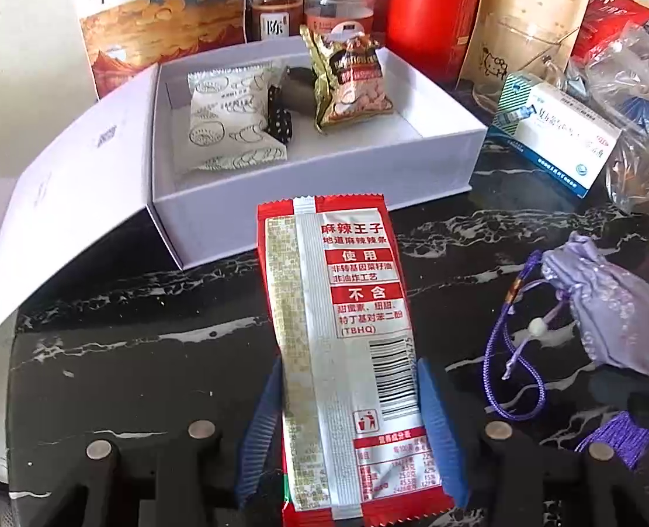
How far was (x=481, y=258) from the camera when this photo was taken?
231 millimetres

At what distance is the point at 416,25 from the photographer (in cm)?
33.2

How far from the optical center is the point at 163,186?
0.215m

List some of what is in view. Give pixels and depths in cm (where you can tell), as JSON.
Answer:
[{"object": "gold peanut packet", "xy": [350, 79], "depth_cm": 26.3}, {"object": "open white box", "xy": [309, 190]}, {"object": "red canister", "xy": [431, 15], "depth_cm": 31.5}, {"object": "white patterned packet", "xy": [227, 120], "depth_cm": 24.9}, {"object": "box lid", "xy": [40, 231]}]

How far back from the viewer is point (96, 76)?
1.004 ft

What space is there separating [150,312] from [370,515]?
17.1 centimetres

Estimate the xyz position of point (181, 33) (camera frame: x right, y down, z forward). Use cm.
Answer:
(-14.9, -23.1, 29.0)

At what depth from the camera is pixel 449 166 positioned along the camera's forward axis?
0.241 meters

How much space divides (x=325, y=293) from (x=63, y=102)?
0.648 m

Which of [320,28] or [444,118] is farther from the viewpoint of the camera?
[320,28]

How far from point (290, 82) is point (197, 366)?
0.814 ft

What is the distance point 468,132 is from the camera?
22.0cm

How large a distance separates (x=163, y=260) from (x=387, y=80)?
0.274 m

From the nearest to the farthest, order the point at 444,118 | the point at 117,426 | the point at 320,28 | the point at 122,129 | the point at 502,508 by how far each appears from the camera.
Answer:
the point at 502,508, the point at 117,426, the point at 122,129, the point at 444,118, the point at 320,28

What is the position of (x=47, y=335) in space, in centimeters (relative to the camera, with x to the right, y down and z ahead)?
(-19.2, 4.9, 19.0)

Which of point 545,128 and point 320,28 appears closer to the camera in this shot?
point 545,128

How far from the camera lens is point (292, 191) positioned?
0.209 m

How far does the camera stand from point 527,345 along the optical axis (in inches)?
7.54
